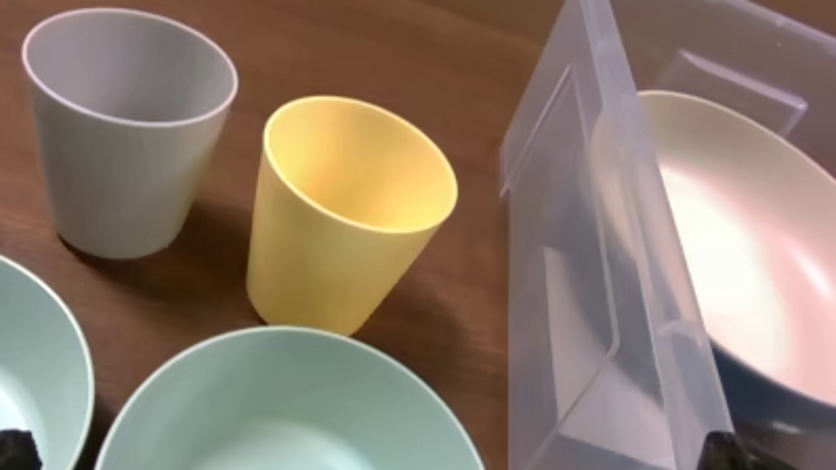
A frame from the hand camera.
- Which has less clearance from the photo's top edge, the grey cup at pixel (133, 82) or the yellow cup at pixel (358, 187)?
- the grey cup
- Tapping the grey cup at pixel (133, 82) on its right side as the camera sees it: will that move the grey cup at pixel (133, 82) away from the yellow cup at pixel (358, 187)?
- yes
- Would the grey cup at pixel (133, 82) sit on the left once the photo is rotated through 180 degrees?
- no
